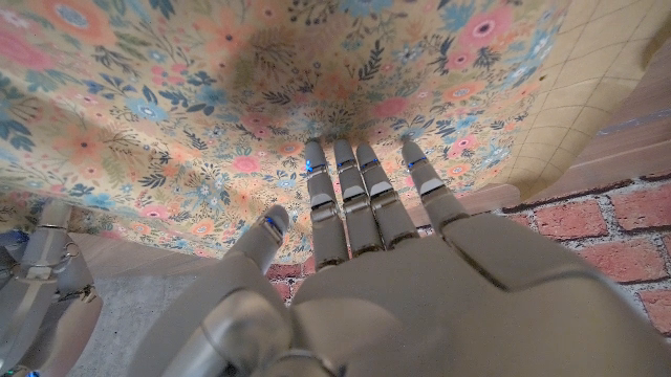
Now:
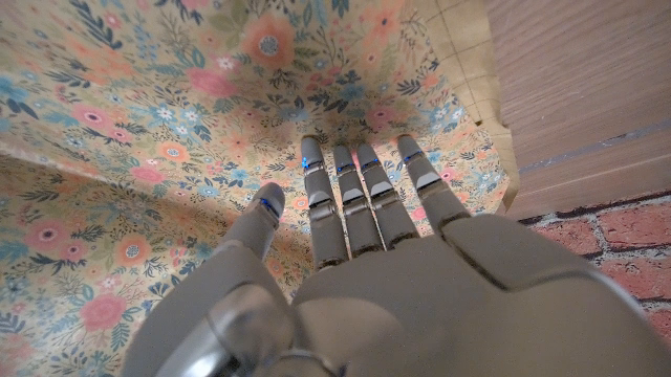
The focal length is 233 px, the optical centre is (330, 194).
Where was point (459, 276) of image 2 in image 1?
on the gripper
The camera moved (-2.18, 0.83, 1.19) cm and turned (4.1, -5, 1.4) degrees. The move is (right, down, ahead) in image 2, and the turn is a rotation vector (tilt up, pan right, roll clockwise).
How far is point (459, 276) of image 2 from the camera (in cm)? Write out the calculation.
Same point in image 1: it moves with the camera, so can't triangulate
Estimated depth ≈ 5.8 cm
